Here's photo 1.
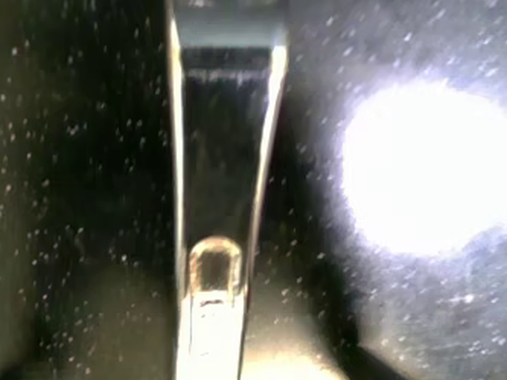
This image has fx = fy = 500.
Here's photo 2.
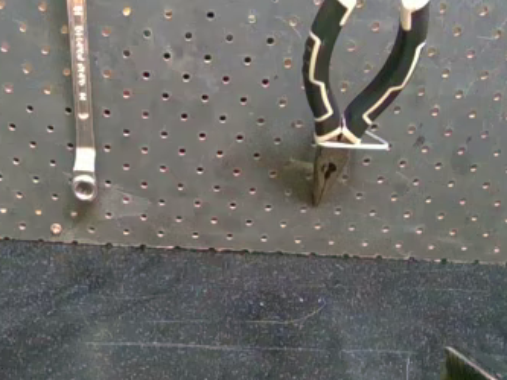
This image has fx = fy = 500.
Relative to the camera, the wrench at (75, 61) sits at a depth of 30.4 cm.
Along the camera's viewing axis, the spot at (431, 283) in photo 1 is 9.4 cm out.
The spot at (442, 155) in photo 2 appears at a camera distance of 36.6 cm.
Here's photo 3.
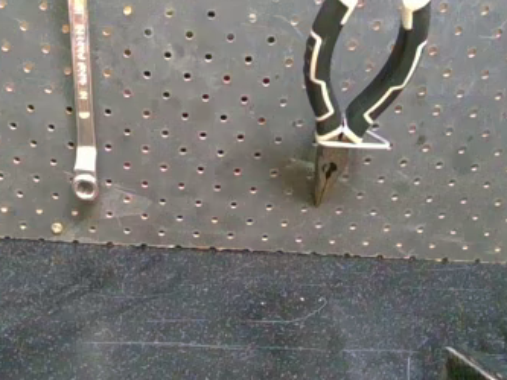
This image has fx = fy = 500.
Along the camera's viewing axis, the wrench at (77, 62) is 30.4 cm out.
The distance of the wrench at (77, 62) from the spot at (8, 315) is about 16.7 cm.
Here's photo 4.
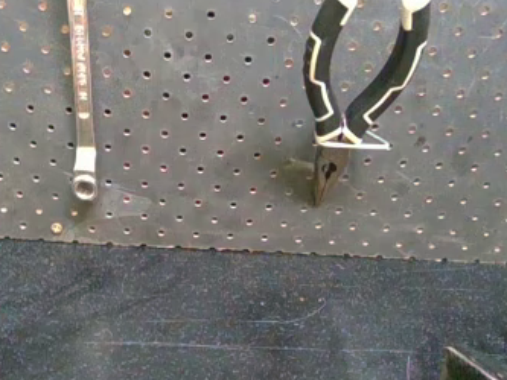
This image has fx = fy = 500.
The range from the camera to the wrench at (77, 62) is 30.4 cm.
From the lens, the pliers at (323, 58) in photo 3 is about 27.1 cm away.
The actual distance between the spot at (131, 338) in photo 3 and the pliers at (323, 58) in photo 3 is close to 19.7 cm.
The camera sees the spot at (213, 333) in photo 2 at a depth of 30.8 cm.
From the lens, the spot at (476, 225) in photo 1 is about 9.1 cm away.
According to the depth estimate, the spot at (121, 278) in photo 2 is 34.0 cm from the camera.
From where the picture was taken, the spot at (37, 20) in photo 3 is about 29.5 cm away.
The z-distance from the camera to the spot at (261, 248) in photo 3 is 38.7 cm.
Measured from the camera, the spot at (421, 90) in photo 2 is 34.3 cm away.
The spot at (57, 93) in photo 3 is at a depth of 31.6 cm.
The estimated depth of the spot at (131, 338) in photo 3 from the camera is 29.4 cm.
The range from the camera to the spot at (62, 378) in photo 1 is 9.3 cm.
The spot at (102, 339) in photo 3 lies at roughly 28.9 cm from the camera.
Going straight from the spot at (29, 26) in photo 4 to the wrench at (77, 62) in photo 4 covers 3.7 cm.
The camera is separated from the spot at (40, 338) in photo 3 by 28.1 cm.
